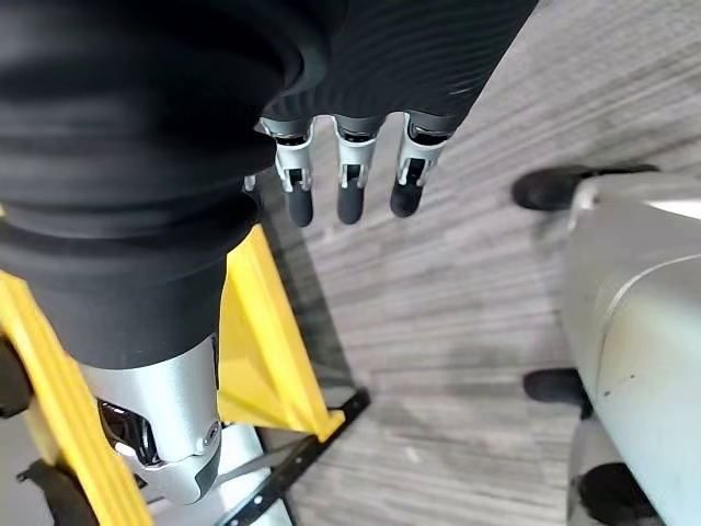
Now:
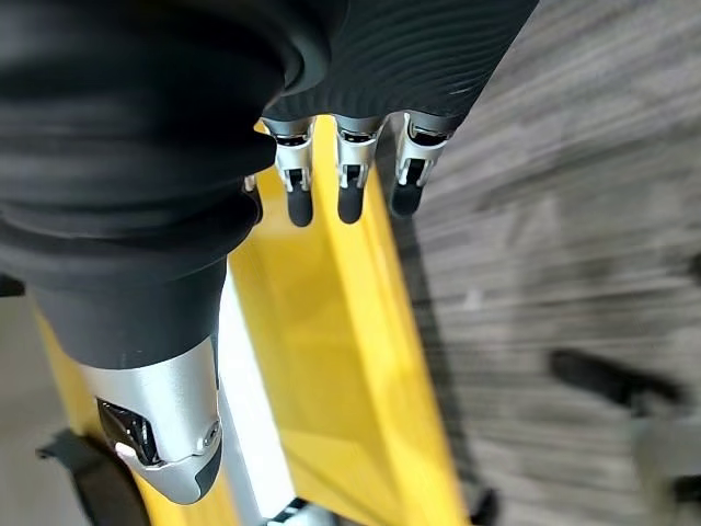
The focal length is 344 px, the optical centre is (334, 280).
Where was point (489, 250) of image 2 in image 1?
[333, 191]
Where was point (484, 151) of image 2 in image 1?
hidden
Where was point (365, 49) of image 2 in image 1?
on the gripper
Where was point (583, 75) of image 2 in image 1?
hidden
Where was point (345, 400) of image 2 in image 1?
[232, 325]
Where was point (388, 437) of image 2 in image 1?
[262, 347]
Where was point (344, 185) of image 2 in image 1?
on the gripper
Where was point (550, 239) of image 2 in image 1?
[368, 176]
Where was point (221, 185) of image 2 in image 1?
on the gripper
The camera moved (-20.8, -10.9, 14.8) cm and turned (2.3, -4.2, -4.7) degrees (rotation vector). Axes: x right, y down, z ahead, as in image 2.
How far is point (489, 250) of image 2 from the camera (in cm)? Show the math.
Same point in image 1: (333, 191)
Lens distortion: small
With the camera's turn undone = (333, 191) rotated by (-2.3, 4.2, 4.7) degrees = (365, 207)
Parallax in x = 365 - 489 = -124 px
Pixels from centre = 365 - 334 = 31 px
Depth = (focal length · move right - pixels from centre · move ahead) / parallax = (344 · (-20.8) - 31 · 14.8) / (-124) = (-7155.2 - 458.8) / (-124) = -7614 / (-124) = 61.4 cm
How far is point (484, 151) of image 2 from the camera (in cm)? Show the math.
Same point in image 1: hidden, so can't triangulate
Estimated depth ≈ 58.6 cm
